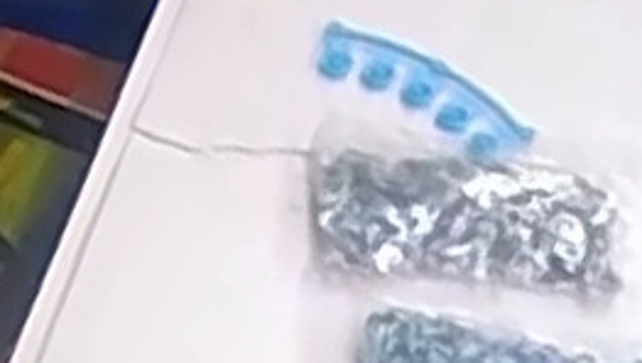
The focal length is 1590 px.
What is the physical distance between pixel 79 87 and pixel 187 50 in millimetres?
453

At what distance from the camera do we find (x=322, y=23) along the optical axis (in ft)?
2.279

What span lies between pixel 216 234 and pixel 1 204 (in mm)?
452

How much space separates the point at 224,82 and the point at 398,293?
129 mm

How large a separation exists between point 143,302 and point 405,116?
5.30 inches

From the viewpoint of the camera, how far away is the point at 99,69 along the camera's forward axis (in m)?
1.131

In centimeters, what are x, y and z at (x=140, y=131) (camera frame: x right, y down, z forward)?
(-7.3, -2.0, 64.2)

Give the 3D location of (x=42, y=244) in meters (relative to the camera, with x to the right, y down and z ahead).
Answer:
(-0.182, 0.041, 1.032)

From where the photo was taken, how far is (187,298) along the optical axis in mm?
635

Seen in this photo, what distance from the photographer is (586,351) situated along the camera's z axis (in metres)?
0.593

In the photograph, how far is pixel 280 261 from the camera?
62.6cm

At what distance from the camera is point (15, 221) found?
1.045 meters

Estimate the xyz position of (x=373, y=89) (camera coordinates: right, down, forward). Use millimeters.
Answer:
(22, -39, 685)

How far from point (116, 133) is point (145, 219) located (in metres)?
0.038

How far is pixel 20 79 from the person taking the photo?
113.1 cm

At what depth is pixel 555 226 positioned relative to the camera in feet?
2.044

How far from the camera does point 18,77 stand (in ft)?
3.713

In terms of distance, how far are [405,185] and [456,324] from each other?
0.071 metres
